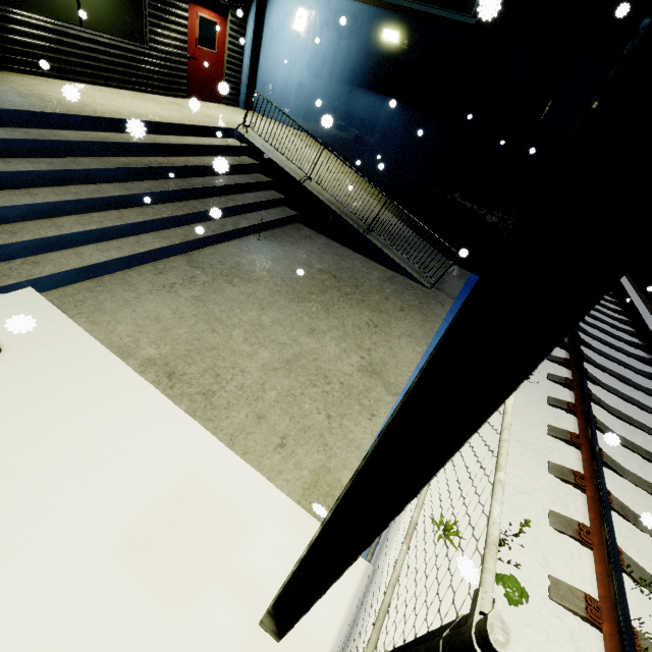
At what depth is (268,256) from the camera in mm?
6777

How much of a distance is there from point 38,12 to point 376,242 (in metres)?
8.39

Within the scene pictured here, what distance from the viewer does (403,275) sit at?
7.88 metres

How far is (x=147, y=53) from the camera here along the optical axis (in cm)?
844

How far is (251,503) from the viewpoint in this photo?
285 centimetres

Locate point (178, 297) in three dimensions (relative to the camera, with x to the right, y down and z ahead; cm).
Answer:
(-223, -42, 494)

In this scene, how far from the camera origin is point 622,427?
543cm

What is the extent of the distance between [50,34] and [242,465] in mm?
9668

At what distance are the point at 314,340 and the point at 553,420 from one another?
391 centimetres

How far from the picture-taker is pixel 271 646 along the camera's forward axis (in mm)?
2193

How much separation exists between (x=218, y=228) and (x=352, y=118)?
6.65 m

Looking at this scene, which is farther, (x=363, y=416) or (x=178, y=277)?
(x=178, y=277)

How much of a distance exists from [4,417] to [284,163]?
7.85 metres

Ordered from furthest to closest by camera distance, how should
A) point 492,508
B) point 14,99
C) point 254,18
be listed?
point 254,18 > point 14,99 > point 492,508

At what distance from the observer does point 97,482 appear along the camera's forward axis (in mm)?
2646

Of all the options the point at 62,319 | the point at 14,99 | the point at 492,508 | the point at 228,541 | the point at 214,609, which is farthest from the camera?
the point at 14,99

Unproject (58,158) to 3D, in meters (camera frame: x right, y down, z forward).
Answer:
(-4.35, -2.72, 5.30)

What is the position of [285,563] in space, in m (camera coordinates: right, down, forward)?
(-0.32, 1.88, 2.58)

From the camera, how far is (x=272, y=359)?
14.7 feet

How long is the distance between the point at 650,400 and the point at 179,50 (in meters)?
14.1

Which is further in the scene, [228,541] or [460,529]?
[460,529]

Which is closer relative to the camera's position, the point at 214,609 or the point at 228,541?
the point at 214,609

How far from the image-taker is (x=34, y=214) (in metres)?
4.60
